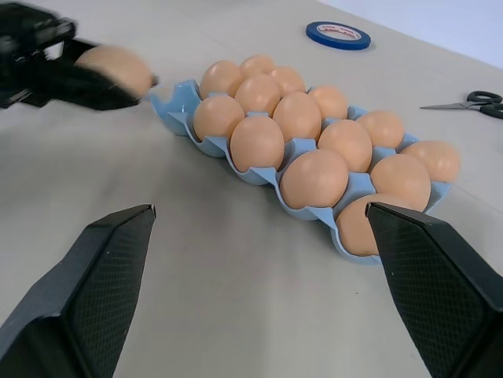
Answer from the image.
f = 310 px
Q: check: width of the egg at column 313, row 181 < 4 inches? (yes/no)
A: yes
